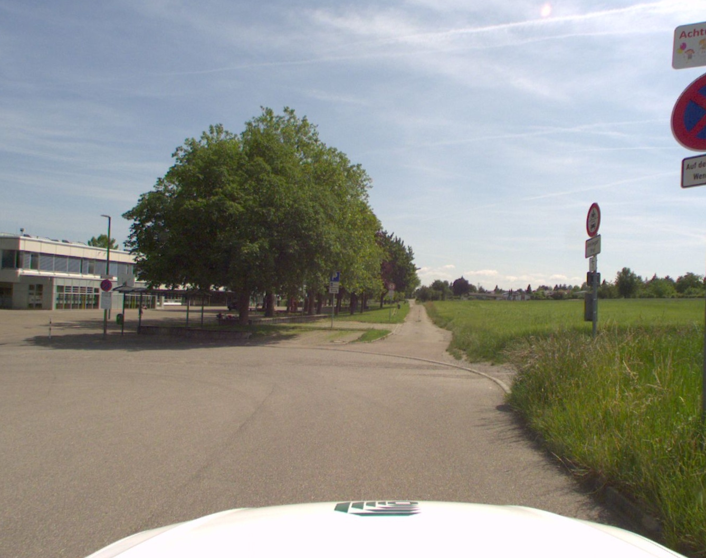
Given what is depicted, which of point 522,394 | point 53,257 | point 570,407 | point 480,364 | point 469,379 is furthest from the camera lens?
point 53,257

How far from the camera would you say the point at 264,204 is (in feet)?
82.6

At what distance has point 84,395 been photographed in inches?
388

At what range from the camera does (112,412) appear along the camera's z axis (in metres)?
8.03

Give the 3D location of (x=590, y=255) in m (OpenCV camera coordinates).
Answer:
(4.19, -0.40, 8.91)

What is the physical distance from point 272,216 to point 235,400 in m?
16.1

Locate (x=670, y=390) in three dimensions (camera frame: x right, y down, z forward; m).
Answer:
(2.92, 1.01, 4.54)

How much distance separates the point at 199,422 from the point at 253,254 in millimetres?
16529

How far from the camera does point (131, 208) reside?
25974mm

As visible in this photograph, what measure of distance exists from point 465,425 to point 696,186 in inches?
155

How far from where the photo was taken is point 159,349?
21.8 m

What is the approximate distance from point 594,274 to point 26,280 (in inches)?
2517

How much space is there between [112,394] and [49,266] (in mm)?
61688

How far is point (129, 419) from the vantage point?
743 centimetres

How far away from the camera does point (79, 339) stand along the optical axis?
25993 mm

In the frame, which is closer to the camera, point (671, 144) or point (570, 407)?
point (671, 144)

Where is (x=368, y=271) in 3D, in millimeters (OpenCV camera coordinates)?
(1625, -647, 49733)

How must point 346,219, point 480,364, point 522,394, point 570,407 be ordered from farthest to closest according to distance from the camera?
point 346,219, point 480,364, point 522,394, point 570,407

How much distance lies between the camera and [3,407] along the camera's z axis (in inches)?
347

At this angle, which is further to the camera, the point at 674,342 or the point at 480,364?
the point at 480,364

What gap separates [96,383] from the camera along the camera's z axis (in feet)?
37.9

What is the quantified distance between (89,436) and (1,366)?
38.7 feet

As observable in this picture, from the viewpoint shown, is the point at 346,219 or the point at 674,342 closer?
the point at 674,342
